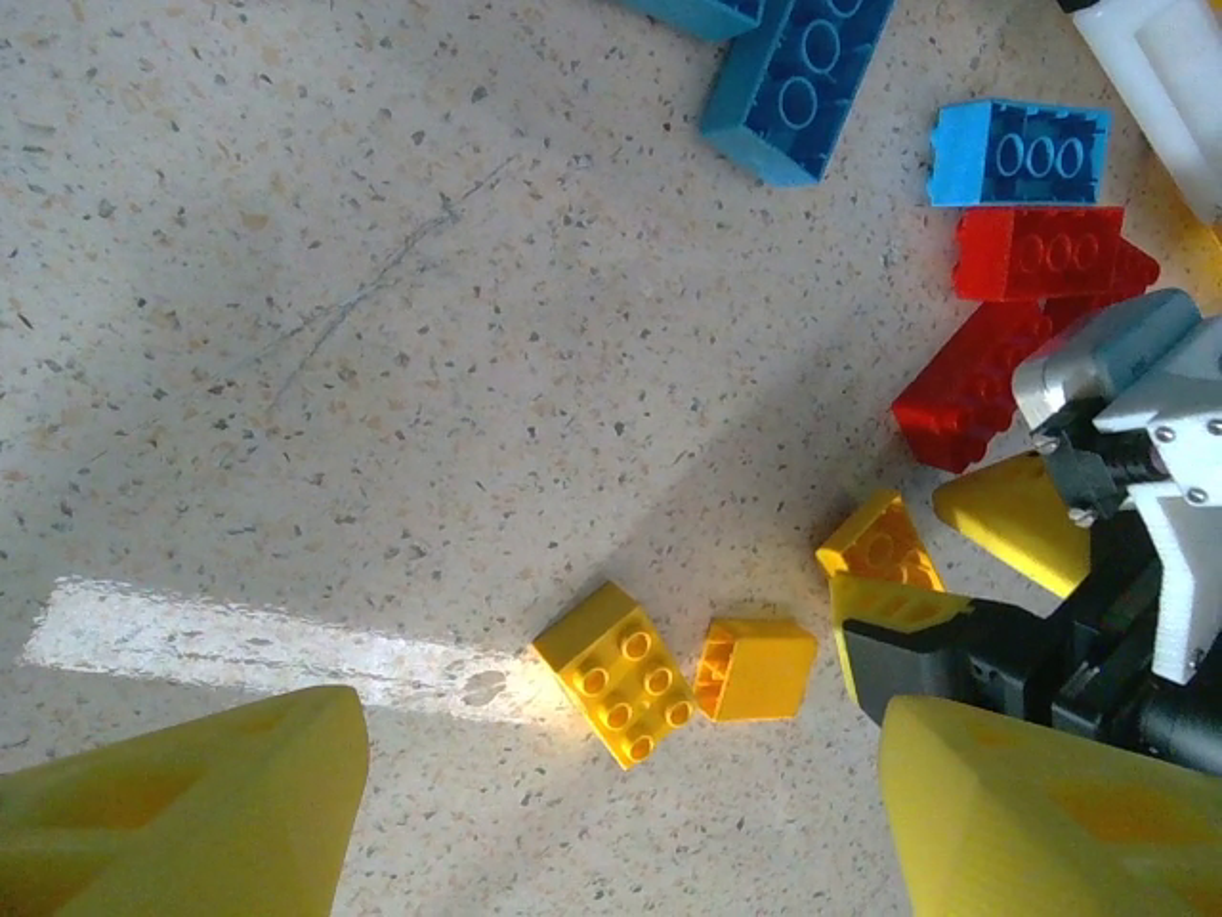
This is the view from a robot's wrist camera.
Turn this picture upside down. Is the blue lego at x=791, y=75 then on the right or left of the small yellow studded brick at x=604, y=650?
Left
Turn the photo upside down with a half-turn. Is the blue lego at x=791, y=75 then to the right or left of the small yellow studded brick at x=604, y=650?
Left
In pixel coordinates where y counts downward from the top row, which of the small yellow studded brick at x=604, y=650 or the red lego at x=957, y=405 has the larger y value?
The small yellow studded brick
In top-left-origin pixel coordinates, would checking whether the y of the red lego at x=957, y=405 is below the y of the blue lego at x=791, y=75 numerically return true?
No
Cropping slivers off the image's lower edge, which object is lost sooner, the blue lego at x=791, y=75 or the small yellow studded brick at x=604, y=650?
The small yellow studded brick
